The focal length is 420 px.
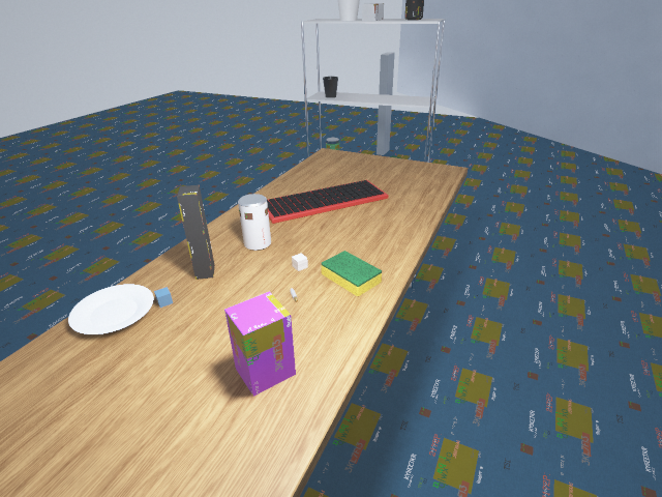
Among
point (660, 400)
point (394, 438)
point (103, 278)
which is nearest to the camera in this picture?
point (394, 438)

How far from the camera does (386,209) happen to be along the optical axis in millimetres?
1181

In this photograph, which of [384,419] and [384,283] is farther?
[384,419]

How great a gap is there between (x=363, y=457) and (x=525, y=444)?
20.55 inches

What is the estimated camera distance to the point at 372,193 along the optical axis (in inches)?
48.76

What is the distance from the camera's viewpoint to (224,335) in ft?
2.48

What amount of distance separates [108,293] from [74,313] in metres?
0.07

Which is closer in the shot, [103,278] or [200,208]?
[200,208]

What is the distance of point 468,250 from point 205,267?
1.78 metres

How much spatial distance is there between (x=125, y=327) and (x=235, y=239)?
0.35 m

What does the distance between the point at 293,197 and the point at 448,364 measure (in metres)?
0.92

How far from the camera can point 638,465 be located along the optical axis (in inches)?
50.20

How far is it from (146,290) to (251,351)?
37.1 centimetres

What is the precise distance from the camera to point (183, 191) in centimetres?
82.2

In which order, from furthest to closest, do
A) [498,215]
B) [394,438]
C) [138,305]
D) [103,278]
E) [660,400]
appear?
[498,215] → [103,278] → [660,400] → [394,438] → [138,305]

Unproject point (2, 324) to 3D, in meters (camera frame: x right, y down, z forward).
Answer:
(-1.468, 0.340, 1.874)

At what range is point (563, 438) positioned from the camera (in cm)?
135.5

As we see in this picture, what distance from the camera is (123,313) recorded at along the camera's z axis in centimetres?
80.9

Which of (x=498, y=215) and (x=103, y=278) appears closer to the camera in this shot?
(x=103, y=278)

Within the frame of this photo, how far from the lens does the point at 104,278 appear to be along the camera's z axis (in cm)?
217.0

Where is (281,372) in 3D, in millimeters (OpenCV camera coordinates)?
(-77, 193, 654)

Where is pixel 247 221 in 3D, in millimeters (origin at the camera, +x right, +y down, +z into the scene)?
(-191, -63, 960)

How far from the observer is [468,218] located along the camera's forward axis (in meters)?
2.66
